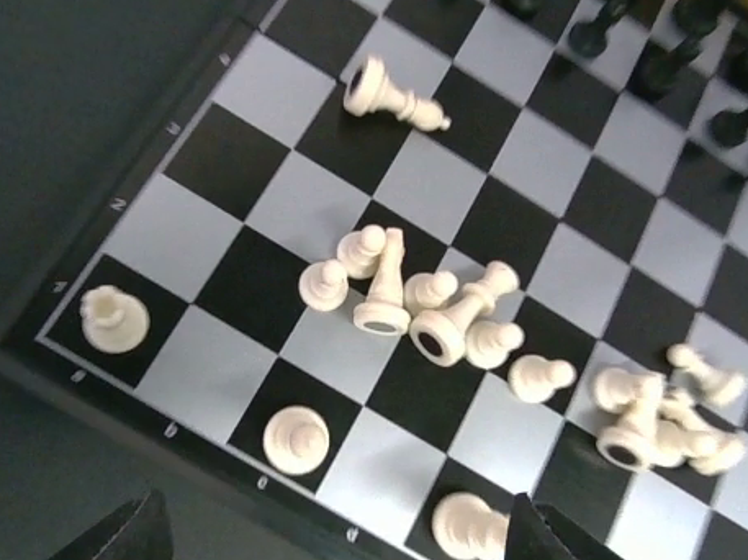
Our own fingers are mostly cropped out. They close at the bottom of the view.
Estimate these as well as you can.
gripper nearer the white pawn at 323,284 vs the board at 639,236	the white pawn
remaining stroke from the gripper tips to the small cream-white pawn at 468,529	0.072 m
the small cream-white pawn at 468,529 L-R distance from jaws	0.037 m right
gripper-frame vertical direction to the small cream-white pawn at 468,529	down
